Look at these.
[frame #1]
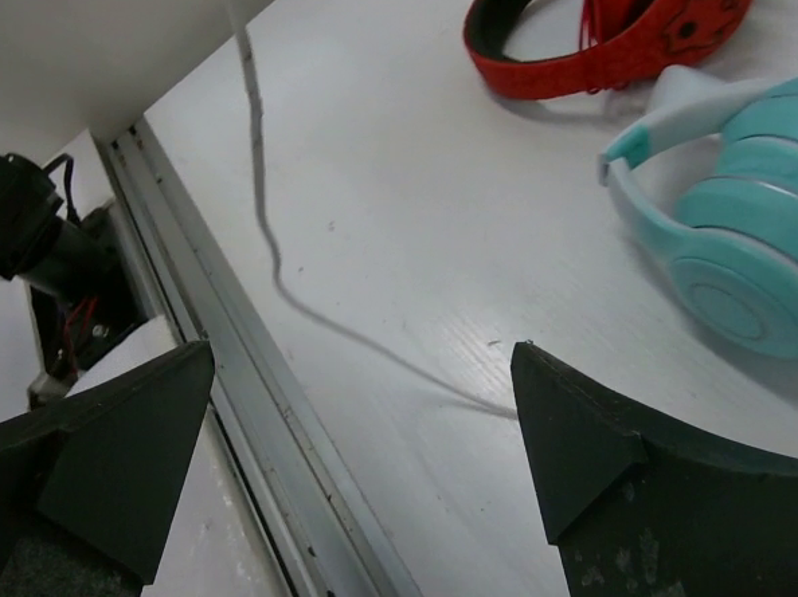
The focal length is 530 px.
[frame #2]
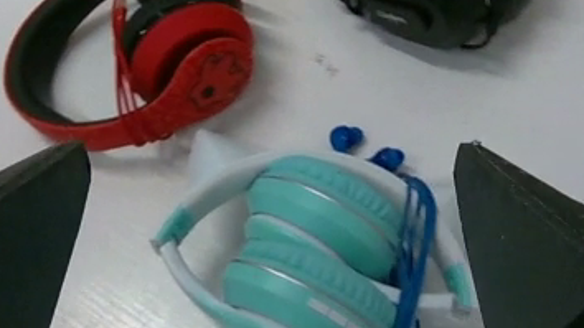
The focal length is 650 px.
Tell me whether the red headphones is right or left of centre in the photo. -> Left.
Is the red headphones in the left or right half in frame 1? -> Right.
